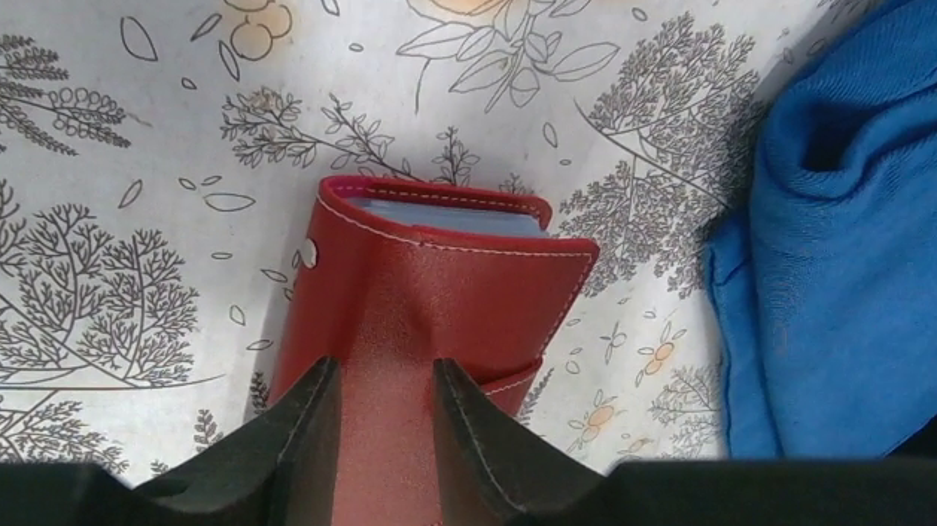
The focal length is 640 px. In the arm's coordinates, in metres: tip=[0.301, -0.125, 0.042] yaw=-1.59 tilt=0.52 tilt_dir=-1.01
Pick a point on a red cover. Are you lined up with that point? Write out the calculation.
Red cover: pixel (414, 295)
Going straight down, the gripper lands at: (386, 359)
Offset right in the picture: about 0.007 m
Offset up in the picture: about 0.016 m
Picture right, in the arm's axes = (cos(yaw), sin(yaw)) = (cos(-1.59), sin(-1.59)) = (-0.019, -1.000)
Picture up, in the arm's axes = (-sin(yaw), cos(yaw)) = (1.000, -0.019)
Move = offset right * picture right + offset up * picture up = 0.007 * (-0.019, -1.000) + 0.016 * (1.000, -0.019) = (0.016, -0.007) m
Target = tip + move = (0.301, -0.125) + (0.016, -0.007) = (0.317, -0.132) m
Length of the move = sqrt(0.016^2 + (-0.007)^2) = 0.017 m
Lined up (within 0.02 m)? 0.017 < 0.02, so yes
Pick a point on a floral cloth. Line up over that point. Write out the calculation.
Floral cloth: pixel (72, 96)
Going straight down, the gripper lands at: (386, 359)
Offset right in the picture: about -0.051 m
Offset up in the picture: about 0.060 m
Picture right, in the arm's axes = (cos(yaw), sin(yaw)) = (cos(-1.59), sin(-1.59)) = (-0.019, -1.000)
Picture up, in the arm's axes = (-sin(yaw), cos(yaw)) = (1.000, -0.019)
Move = offset right * picture right + offset up * picture up = -0.051 * (-0.019, -1.000) + 0.060 * (1.000, -0.019) = (0.061, 0.050) m
Target = tip + move = (0.301, -0.125) + (0.061, 0.050) = (0.362, -0.075) m
Length of the move = sqrt(0.061^2 + 0.050^2) = 0.079 m
Lined up before moving (within 0.02 m)? 0.079 >= 0.02, so no
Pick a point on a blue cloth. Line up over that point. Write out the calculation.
Blue cloth: pixel (866, 263)
Going straight down, the gripper lands at: (386, 359)
Offset right in the picture: about 0.180 m
Offset up in the picture: about -0.019 m (as if seen from straight overhead; perspective puts the point's pixel above the landing spot)
Picture right, in the arm's axes = (cos(yaw), sin(yaw)) = (cos(-1.59), sin(-1.59)) = (-0.019, -1.000)
Picture up, in the arm's axes = (-sin(yaw), cos(yaw)) = (1.000, -0.019)
Move = offset right * picture right + offset up * picture up = 0.180 * (-0.019, -1.000) + (-0.019) * (1.000, -0.019) = (-0.022, -0.180) m
Target = tip + move = (0.301, -0.125) + (-0.022, -0.180) = (0.279, -0.305) m
Length of the move = sqrt((-0.022)^2 + (-0.180)^2) = 0.181 m
Lined up before moving (within 0.02 m)? 0.181 >= 0.02, so no
